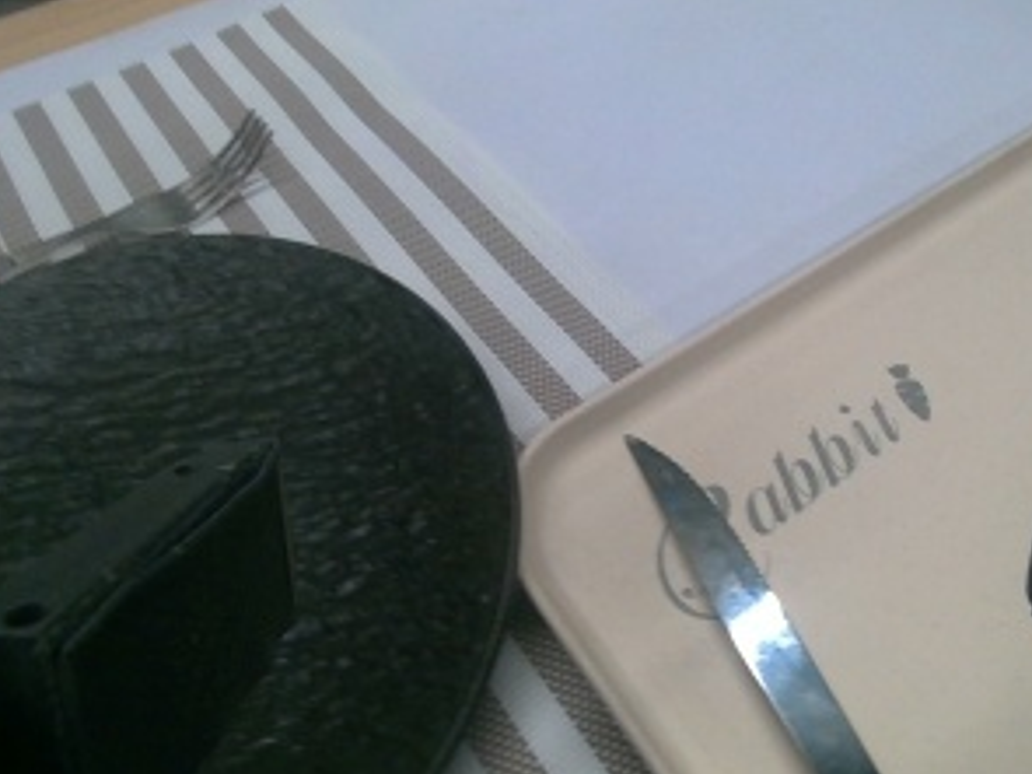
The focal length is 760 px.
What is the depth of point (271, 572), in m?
0.08
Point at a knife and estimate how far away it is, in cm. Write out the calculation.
Pixel: (750, 628)
Endpoints: (731, 637), (781, 605)
Span in pixels = √((781 − 731)² + (637 − 605)²) = 59 px
Actual span ≈ 1.5 cm
Distance from the camera = focal length × actual span ÷ span in pixels = 760 × 1.5 ÷ 59 = 19.3 cm
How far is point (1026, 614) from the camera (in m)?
0.19
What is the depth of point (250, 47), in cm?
33.7
